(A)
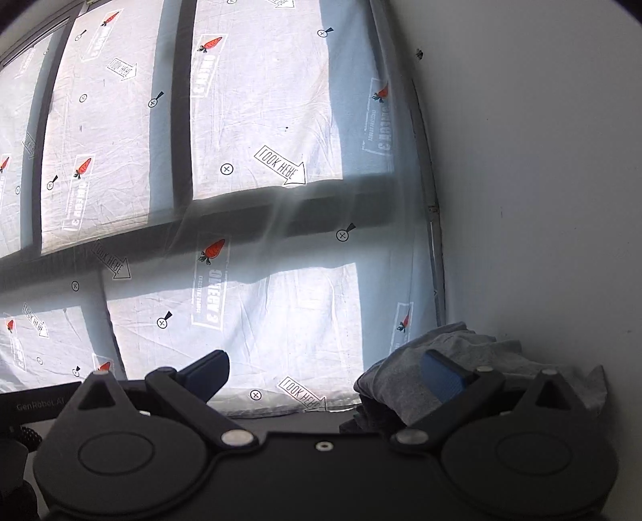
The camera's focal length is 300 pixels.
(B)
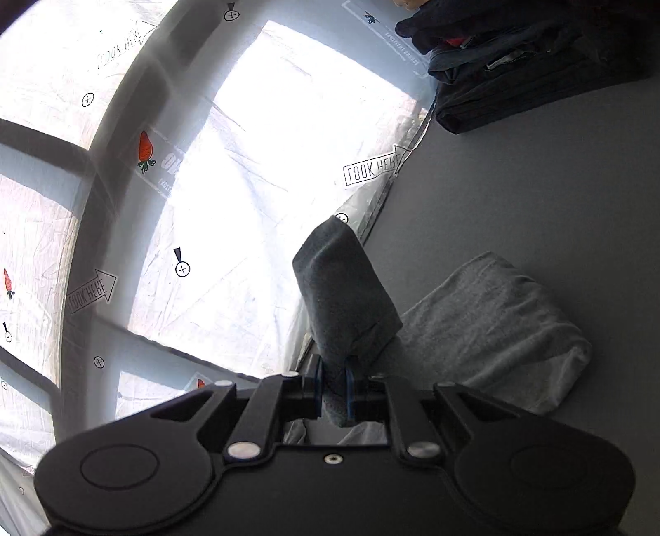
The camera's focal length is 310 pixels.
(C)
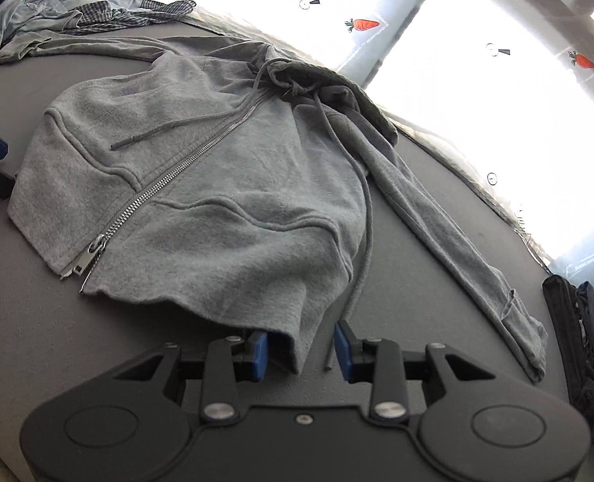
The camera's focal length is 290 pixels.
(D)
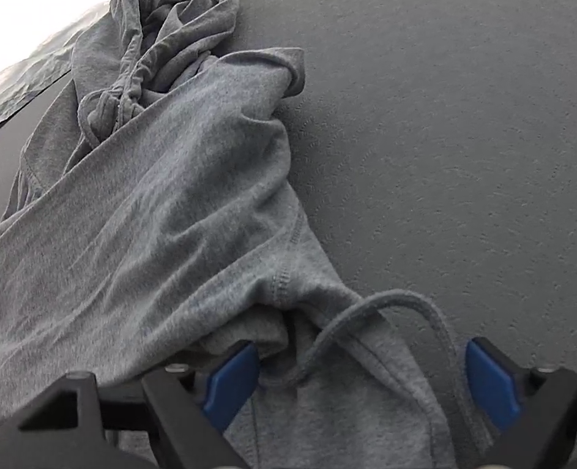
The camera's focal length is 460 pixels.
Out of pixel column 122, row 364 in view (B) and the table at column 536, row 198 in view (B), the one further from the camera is pixel column 122, row 364 in view (B).
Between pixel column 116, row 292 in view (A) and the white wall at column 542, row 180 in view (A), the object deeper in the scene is pixel column 116, row 292 in view (A).
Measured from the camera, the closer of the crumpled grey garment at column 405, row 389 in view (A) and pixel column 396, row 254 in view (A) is the crumpled grey garment at column 405, row 389 in view (A).
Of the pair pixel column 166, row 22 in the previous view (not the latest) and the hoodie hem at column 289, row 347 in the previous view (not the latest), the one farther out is pixel column 166, row 22 in the previous view (not the latest).
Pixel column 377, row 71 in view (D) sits 24.5 cm from the camera.
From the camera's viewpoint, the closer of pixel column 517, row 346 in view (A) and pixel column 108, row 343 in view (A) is pixel column 517, row 346 in view (A).
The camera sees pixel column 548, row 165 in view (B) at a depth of 22.2 cm.
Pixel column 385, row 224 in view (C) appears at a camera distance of 29.8 cm.
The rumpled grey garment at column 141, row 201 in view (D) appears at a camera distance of 21.0 cm.
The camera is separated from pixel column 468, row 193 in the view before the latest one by 53.0 cm.
